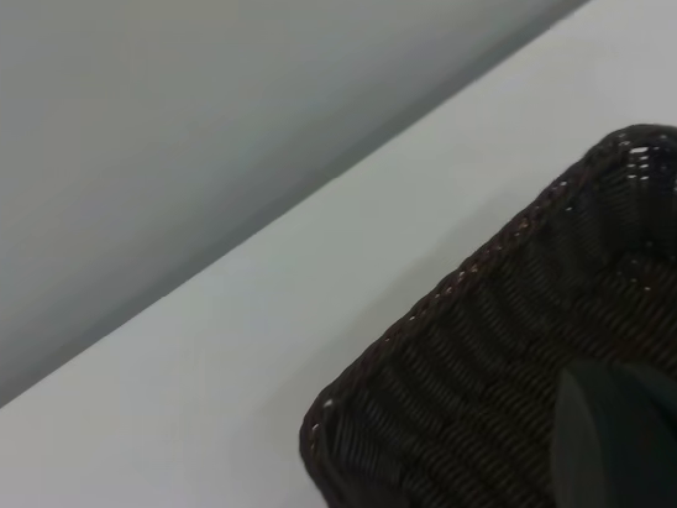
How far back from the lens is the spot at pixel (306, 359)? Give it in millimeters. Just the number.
634

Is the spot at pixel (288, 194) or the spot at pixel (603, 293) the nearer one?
spot at pixel (603, 293)

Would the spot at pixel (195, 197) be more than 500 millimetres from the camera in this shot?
Yes.

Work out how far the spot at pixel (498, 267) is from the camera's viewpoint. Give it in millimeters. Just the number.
501

